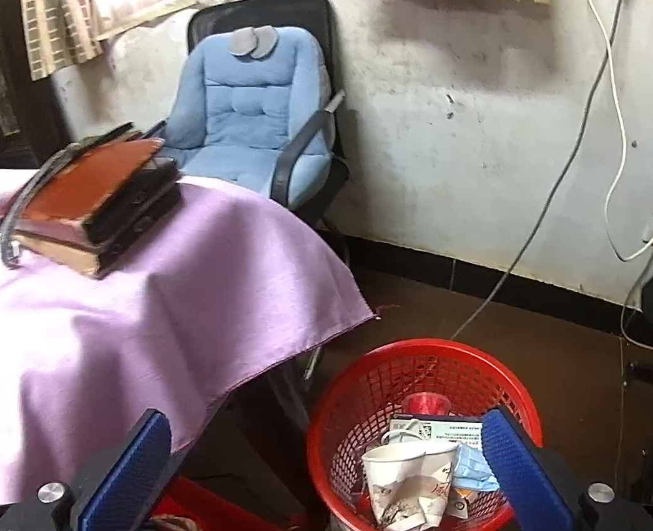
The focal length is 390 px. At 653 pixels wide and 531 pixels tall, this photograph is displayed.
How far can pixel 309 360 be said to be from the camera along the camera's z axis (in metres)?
1.055

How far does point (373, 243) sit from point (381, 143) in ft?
1.147

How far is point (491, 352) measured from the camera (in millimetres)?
1007

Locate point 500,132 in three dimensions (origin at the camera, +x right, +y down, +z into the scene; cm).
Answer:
(41.5, -33.0, 82.5)

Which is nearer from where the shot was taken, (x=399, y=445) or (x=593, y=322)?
(x=399, y=445)

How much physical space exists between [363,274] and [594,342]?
2.636 ft

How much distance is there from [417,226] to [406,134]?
28.8 centimetres

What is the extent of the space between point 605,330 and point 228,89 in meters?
1.328

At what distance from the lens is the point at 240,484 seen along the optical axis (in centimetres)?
80.3

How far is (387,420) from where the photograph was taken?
42.6 centimetres

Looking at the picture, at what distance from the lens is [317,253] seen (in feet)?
0.904

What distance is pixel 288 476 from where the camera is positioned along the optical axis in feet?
1.750

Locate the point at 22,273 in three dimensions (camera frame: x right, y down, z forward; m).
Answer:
(-0.214, -0.001, 0.210)

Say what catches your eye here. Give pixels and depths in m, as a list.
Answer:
- red basket [358,382]: 0.377 m
- printed packet [436,426]: 0.365 m
- counter [33,341]: 0.152 m
- crumpled paper cup [409,485]: 0.301 m
- blue face mask [476,475]: 0.311 m

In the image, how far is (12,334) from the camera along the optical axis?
0.520ft

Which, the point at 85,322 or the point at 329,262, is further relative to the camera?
the point at 329,262

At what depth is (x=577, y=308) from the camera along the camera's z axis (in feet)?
3.264

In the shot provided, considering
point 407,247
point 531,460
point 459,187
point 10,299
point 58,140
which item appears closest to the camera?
point 531,460
